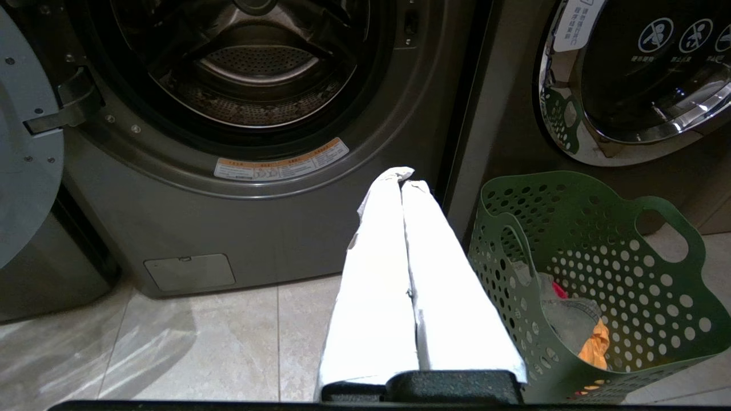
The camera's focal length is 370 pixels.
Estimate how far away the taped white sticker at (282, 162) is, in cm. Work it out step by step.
Real size ≈ 24.1 cm
Edges: (215, 175), (348, 151)
Apparent size = √((348 - 215)² + (175 - 151)²) = 135 px
Depth = focal length · real size / apparent size = 370 · 24.1 / 135 = 66.1 cm
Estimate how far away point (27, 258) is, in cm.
68.7
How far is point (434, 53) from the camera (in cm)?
57.5
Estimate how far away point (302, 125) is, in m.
0.690
